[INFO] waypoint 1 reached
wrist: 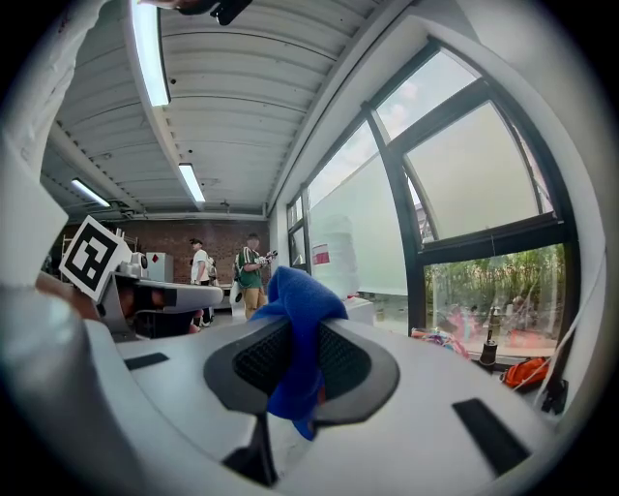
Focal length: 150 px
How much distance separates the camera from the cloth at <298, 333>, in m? around 0.09 metres
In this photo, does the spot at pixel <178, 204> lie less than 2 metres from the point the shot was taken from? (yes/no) no
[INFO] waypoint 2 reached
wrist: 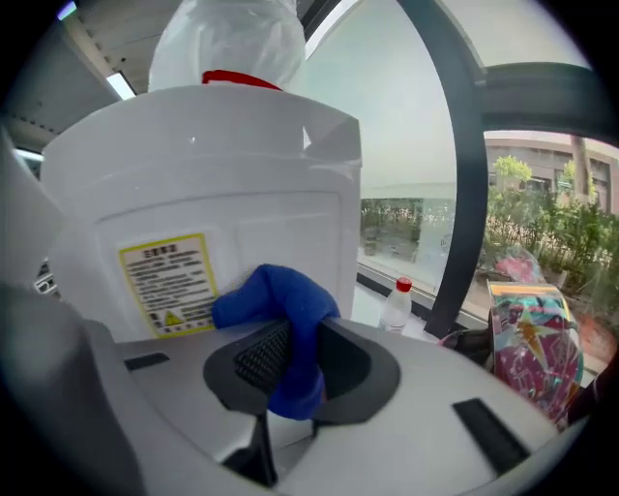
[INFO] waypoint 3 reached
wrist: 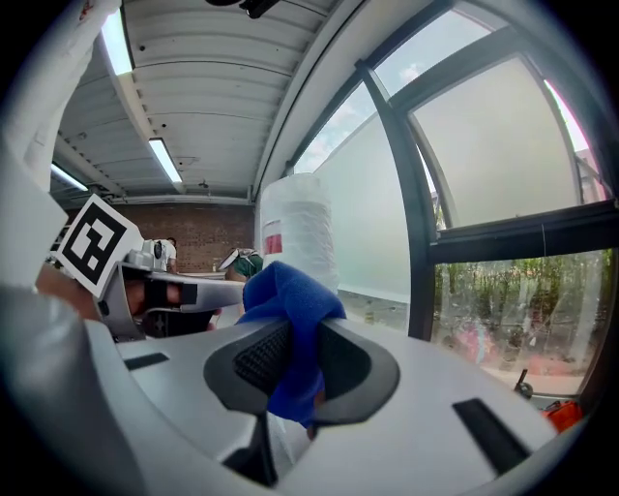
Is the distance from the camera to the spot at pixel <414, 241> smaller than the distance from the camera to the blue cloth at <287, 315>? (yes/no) no
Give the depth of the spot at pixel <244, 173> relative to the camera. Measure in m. around 2.87 metres
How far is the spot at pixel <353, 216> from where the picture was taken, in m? around 1.10 metres
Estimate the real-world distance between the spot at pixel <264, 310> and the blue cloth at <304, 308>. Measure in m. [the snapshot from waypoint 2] around 0.03 metres
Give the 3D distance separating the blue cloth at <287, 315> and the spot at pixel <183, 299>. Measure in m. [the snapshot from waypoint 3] around 0.09 metres
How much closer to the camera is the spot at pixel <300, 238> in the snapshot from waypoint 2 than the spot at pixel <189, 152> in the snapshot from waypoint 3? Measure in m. 1.77 metres
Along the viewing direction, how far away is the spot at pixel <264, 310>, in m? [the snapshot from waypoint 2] around 0.10 metres
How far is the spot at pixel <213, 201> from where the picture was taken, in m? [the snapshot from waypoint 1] around 3.37 metres
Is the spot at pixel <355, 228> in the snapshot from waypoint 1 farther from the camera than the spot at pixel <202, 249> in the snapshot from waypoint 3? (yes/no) no
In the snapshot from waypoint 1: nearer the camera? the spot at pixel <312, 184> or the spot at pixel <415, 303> the spot at pixel <415, 303>
